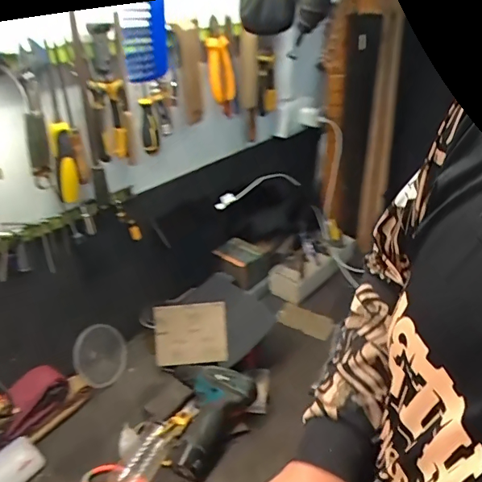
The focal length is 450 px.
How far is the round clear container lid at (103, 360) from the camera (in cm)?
88.7
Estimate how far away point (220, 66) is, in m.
0.840
